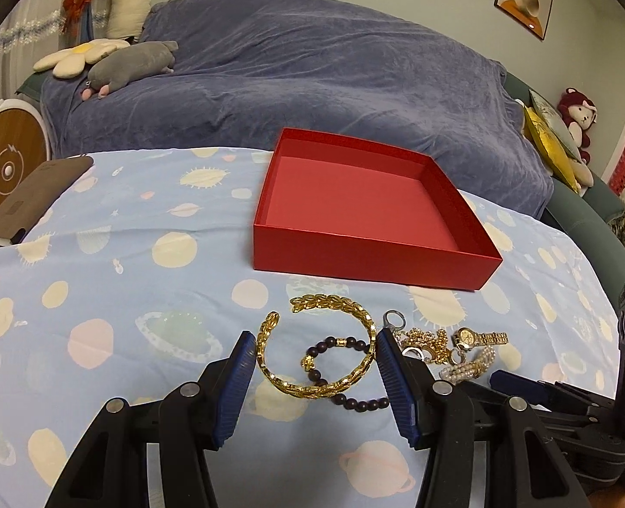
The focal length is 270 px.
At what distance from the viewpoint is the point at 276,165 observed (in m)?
0.33

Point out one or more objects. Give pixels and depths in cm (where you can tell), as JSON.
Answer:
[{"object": "brown flat case", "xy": [34, 195]}, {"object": "gold leaf bangle", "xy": [316, 389]}, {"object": "blue blanket", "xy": [316, 78], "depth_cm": 93.9}, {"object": "red box", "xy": [373, 261], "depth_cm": 22.4}]

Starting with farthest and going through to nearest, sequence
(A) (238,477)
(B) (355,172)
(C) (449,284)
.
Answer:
1. (B) (355,172)
2. (C) (449,284)
3. (A) (238,477)

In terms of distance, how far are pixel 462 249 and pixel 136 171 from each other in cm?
45.5

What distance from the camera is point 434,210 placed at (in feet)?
1.19

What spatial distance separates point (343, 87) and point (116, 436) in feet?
3.74

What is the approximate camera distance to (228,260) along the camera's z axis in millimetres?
234

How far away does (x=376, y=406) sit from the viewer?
159 mm

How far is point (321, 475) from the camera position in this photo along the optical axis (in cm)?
12.2

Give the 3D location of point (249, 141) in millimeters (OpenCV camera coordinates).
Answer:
(-193, -347, 763)

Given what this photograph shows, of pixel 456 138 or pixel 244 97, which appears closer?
pixel 244 97

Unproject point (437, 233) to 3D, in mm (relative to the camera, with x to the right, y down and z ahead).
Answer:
(161, -28, 321)

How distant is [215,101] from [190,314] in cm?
76.4

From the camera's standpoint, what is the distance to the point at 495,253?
0.768 ft

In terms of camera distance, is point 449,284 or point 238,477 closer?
point 238,477

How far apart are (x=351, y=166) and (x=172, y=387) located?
1.243 feet

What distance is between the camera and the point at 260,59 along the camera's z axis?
0.93m

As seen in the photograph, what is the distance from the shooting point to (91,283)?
0.603 feet
